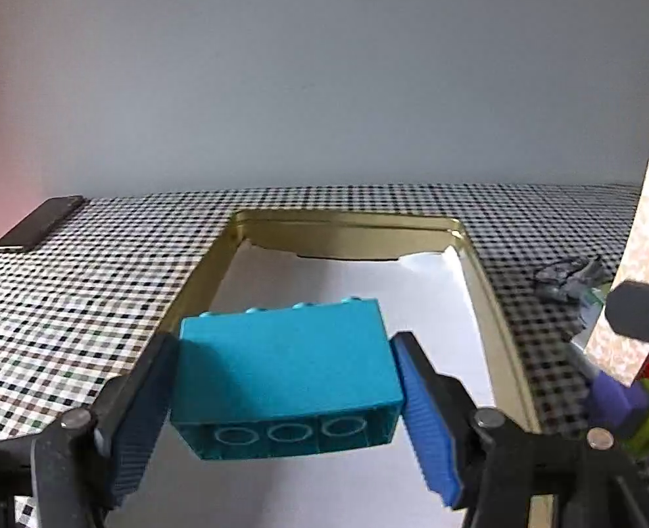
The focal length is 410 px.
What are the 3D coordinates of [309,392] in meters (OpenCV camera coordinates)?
(-0.003, 0.033, 0.101)

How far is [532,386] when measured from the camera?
23.0 cm

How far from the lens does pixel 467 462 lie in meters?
0.072

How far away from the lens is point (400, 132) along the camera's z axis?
52.1 centimetres

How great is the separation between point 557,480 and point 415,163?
520mm

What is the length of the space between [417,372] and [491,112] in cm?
51.9

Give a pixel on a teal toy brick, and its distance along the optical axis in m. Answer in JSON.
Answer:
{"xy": [288, 379], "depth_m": 0.104}

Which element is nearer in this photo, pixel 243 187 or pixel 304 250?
pixel 304 250

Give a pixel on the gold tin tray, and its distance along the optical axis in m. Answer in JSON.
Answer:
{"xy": [425, 324], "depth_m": 0.280}

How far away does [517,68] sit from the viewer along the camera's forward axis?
0.471 m

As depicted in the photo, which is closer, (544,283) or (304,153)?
(544,283)

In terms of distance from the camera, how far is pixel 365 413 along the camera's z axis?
106 mm

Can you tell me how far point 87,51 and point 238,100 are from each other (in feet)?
0.792

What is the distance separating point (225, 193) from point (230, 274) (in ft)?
0.766

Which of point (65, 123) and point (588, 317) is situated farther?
point (65, 123)

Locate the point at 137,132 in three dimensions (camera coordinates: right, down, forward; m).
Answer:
(-0.266, -0.186, 0.508)

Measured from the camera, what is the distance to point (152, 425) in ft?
0.280

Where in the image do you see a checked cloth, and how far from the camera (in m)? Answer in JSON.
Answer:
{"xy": [31, 313], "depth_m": 0.288}

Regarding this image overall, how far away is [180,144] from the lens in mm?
521

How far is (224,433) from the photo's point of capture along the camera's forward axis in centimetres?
10.0
